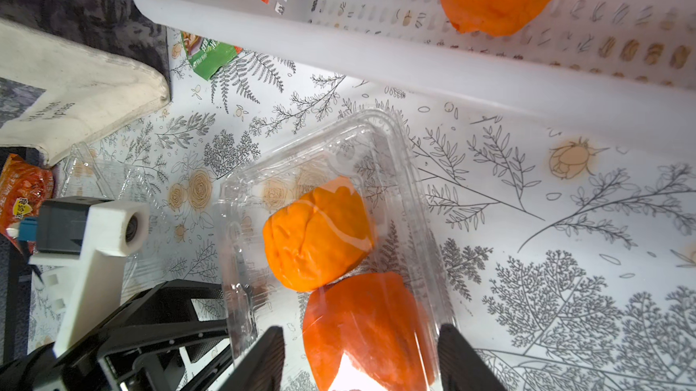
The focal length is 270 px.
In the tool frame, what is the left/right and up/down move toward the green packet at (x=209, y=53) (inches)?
Left 6.2 in, up 3.2 in
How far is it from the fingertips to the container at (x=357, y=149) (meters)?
0.135 m
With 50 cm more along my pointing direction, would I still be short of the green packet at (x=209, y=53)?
No
